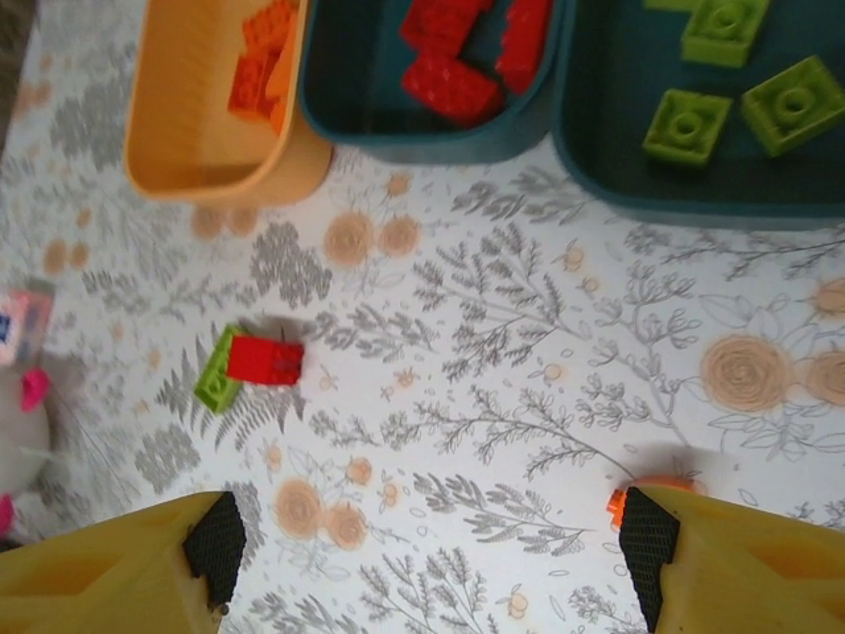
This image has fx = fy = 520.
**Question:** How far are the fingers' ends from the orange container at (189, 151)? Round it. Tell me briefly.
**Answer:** roughly 0.43 metres

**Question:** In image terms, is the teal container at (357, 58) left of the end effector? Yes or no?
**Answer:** Yes

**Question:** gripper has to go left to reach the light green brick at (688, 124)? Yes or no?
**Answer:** No

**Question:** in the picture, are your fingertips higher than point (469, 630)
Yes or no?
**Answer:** Yes.

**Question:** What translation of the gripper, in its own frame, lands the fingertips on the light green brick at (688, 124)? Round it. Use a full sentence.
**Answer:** It's 0.14 metres right, 0.05 metres up and 0.22 metres forward in the gripper's frame.

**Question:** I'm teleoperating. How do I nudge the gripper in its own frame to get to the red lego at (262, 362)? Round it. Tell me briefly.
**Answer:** Go 0.11 metres left, 0.11 metres down and 0.24 metres forward.

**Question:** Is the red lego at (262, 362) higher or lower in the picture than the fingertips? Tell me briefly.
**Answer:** The red lego at (262, 362) is higher in the picture.

